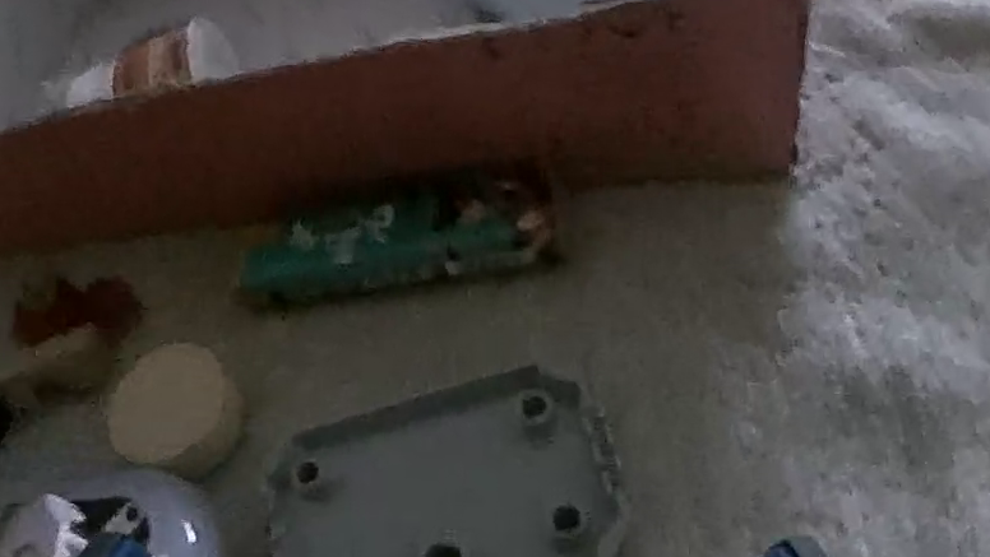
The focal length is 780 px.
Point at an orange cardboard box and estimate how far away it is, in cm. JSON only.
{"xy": [356, 143], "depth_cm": 17.1}
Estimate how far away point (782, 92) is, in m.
0.148
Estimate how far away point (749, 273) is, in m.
0.155
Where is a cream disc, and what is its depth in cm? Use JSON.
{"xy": [174, 413], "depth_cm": 15.8}
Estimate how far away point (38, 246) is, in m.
0.221
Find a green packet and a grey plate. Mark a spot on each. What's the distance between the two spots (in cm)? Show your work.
Green packet: at (394, 238), depth ≈ 17.0 cm
Grey plate: at (445, 506), depth ≈ 14.3 cm
Difference across the image ≈ 5.4 cm
Depth difference = 17.0 − 14.3 = 2.7 cm
Total distance = √(difference across the image² + depth difference²) = √(5.4² + 2.7²) = 6.0 cm
